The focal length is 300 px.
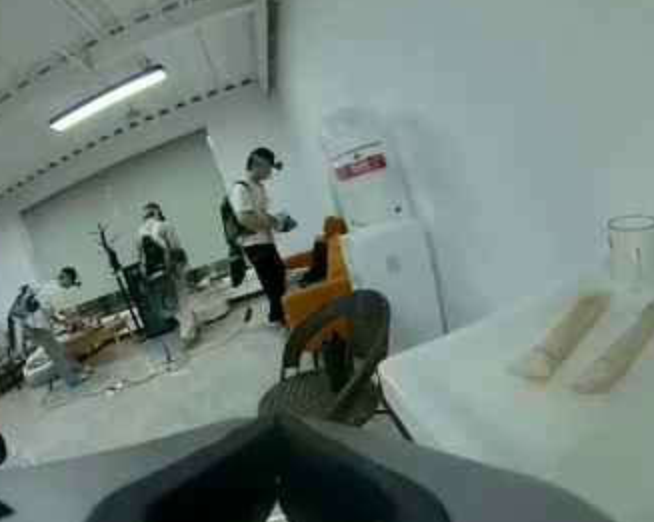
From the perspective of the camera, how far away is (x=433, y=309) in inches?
48.37

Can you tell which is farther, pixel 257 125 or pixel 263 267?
pixel 257 125

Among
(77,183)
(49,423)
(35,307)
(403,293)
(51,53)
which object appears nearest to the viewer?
(403,293)

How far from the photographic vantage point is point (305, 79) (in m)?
2.209

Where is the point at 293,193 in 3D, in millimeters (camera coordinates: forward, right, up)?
(3714, -415, 851)

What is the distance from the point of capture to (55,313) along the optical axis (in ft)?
8.671

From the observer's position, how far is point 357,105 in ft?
4.835

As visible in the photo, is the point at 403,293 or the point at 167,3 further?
the point at 167,3

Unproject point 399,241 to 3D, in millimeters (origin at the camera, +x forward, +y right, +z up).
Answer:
(1169, 278, 77)

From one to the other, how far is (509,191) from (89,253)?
4517 mm

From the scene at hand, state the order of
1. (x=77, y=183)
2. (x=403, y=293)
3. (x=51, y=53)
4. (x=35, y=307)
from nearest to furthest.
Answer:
(x=403, y=293) < (x=51, y=53) < (x=35, y=307) < (x=77, y=183)

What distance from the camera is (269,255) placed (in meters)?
2.456

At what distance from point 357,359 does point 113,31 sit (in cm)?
289.3

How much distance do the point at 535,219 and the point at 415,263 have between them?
1.809 ft

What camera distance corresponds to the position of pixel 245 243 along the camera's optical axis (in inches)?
93.29

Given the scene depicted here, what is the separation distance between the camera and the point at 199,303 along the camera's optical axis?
3660mm

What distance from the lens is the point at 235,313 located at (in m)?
3.518

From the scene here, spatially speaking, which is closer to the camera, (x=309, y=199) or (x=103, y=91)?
(x=103, y=91)

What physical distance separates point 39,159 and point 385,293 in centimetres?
440.1

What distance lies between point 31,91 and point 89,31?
0.774m

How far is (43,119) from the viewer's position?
7.049ft

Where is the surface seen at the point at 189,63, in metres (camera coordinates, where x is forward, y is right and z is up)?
(2.638, -1.383, 2.096)

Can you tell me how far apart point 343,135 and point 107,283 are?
3.901 metres
